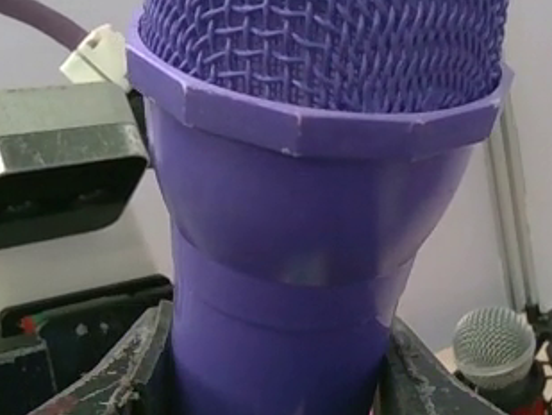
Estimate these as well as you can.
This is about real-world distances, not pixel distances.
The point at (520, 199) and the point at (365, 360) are 0.92m apart.
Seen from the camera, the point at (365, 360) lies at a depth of 0.11m.
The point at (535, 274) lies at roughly 1.00m from the camera.
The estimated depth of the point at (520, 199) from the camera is 0.98m.
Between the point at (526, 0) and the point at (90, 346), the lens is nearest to the point at (90, 346).
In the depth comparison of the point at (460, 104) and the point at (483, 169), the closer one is the point at (460, 104).
